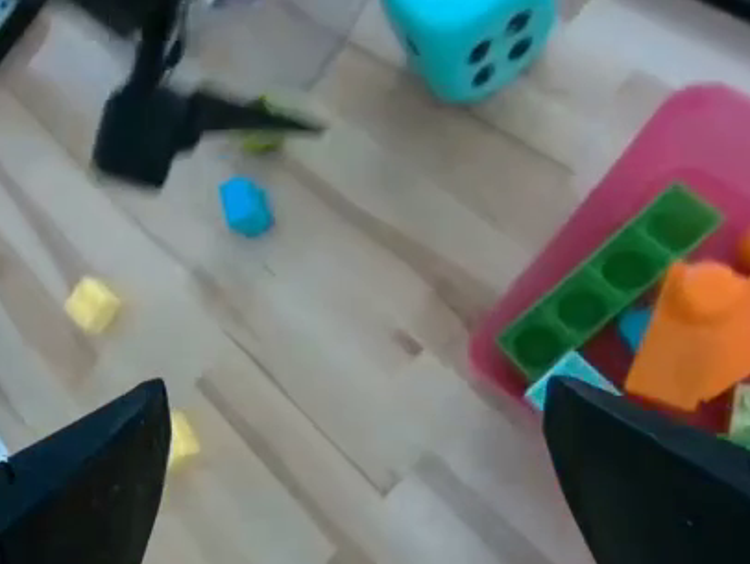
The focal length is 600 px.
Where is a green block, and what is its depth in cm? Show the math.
Pixel: (673, 224)
Edge pixels: (513, 363), (700, 201)
Size in the image = sqrt((700 - 513)^2 + (363 - 201)^2) = 247 px
Actual size: about 12.7 cm
Depth = focal length * actual size / size in the image = 600 * 12.7 / 247 = 30.9 cm
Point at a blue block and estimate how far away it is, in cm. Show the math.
Pixel: (241, 195)
Edge pixels: (237, 179), (254, 235)
Size in the image = sqrt((254 - 237)^2 + (235 - 179)^2) = 59 px
Actual size: about 4.2 cm
Depth = focal length * actual size / size in the image = 600 * 4.2 / 59 = 42.7 cm
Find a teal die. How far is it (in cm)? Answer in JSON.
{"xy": [471, 26], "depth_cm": 33.6}
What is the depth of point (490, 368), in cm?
36.2
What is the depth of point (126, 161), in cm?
24.6
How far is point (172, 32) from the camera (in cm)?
25.5
